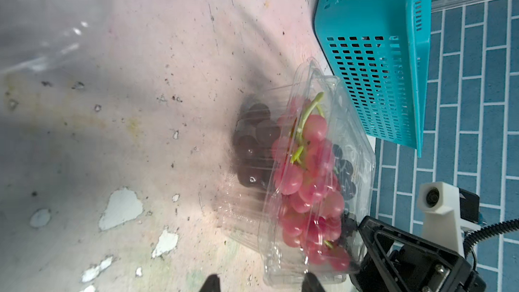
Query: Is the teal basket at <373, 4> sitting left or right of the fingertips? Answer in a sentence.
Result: The teal basket at <373, 4> lies to the gripper's right.
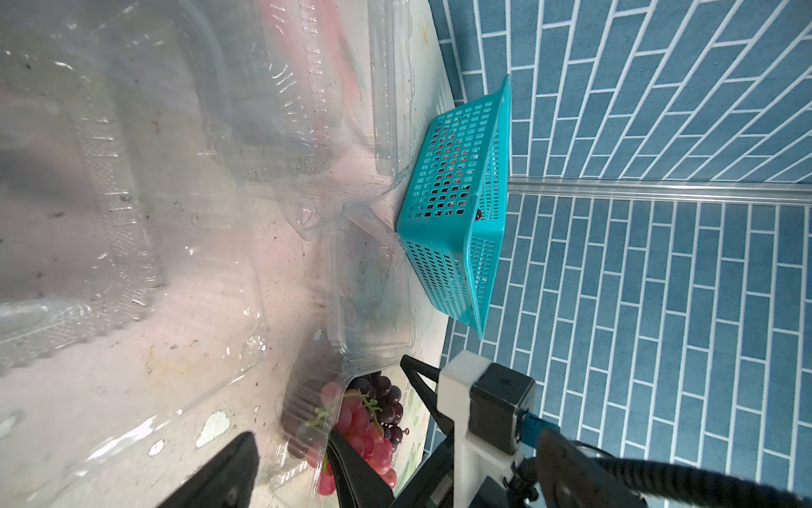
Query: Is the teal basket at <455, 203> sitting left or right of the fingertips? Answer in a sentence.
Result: The teal basket at <455, 203> lies to the gripper's right.
